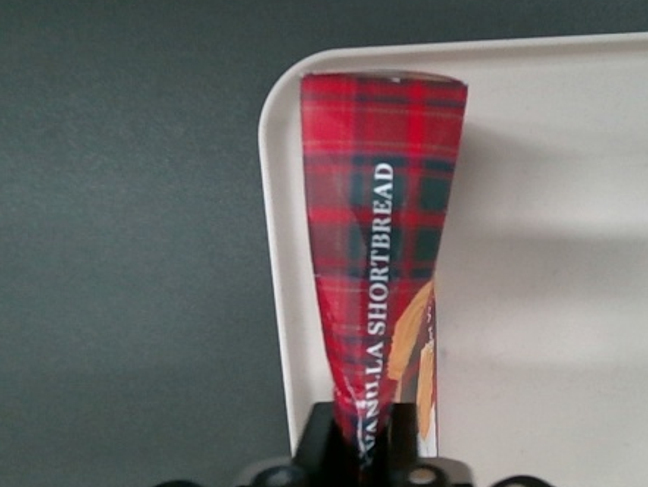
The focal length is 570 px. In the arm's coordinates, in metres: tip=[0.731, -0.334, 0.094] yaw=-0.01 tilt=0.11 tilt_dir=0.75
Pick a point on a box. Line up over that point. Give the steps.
Box: pixel (380, 225)
Spot straight below the gripper: (359, 428)
Gap right in the image: about 0.005 m
Gap up in the image: about 0.060 m
Image right, in the arm's axes = (cos(yaw), sin(yaw)) = (cos(-0.01), sin(-0.01)) = (1.000, -0.010)
Image up, in the arm's axes = (-sin(yaw), cos(yaw)) = (0.010, 1.000)
Move = gap right * image right + gap up * image up = 0.005 * (1.000, -0.010) + 0.060 * (0.010, 1.000) = (0.006, 0.060) m
Goal = tip + move = (0.731, -0.334) + (0.006, 0.060) = (0.737, -0.274) m
Distance to move = sqrt(0.006^2 + 0.060^2) = 0.060 m
Lined up already (within 0.02 m)? 0.060 >= 0.02, so no
